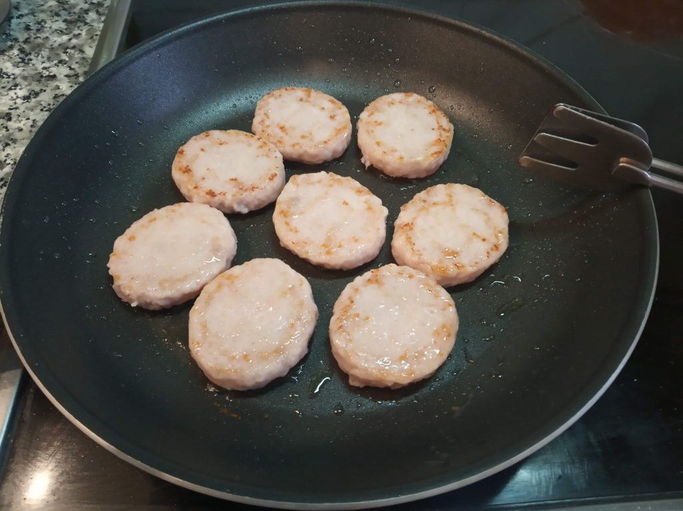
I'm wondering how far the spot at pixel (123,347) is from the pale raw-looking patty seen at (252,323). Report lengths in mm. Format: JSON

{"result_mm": 66}

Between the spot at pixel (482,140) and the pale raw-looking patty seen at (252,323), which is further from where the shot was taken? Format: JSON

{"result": "spot at pixel (482,140)"}

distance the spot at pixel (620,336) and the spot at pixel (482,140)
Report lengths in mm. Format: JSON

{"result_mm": 157}

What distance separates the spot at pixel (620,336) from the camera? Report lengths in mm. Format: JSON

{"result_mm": 299}

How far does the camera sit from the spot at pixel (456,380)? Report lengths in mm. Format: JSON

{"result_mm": 324}

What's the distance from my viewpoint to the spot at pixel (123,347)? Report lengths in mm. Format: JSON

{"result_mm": 326}

